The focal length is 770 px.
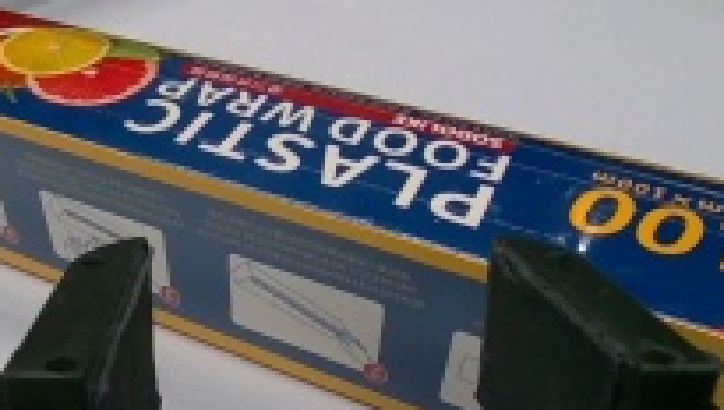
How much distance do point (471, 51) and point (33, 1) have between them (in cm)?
20.6

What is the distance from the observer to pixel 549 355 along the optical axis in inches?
3.42

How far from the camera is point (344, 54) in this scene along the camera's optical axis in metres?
0.336

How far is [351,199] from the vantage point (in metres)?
0.162

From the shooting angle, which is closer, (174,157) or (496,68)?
(174,157)

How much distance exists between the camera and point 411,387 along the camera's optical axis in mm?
177

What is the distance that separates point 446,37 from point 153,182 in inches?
8.48

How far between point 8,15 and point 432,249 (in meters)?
0.153

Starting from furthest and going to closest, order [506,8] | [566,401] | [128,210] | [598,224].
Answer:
1. [506,8]
2. [128,210]
3. [598,224]
4. [566,401]

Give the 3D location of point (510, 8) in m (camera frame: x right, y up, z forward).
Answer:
(0.069, 0.094, 0.388)

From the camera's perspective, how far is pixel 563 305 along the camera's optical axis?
85mm

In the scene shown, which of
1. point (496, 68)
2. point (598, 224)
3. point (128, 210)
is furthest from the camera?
point (496, 68)

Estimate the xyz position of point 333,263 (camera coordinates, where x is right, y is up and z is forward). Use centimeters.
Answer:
(-0.7, -1.3, 16.5)

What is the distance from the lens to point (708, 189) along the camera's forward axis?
17.1cm

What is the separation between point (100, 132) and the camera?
175mm

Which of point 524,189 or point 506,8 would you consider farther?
point 506,8

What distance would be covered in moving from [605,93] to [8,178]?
0.233 m

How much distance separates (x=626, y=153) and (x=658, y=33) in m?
0.111

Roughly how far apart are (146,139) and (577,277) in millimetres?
114

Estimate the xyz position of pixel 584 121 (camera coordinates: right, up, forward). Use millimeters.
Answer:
(82, 31, 305)

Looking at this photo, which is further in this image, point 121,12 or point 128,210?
point 121,12

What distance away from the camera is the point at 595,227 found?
0.520ft

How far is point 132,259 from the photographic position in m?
0.092
